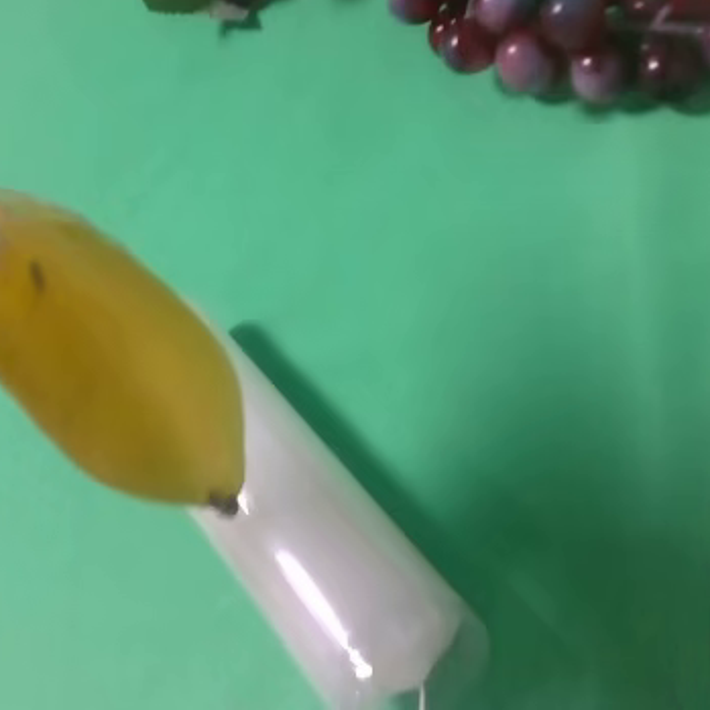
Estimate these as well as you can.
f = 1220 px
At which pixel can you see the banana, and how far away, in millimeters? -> (68, 344), 210 mm
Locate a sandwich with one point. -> No sandwich in view, so I can't say.
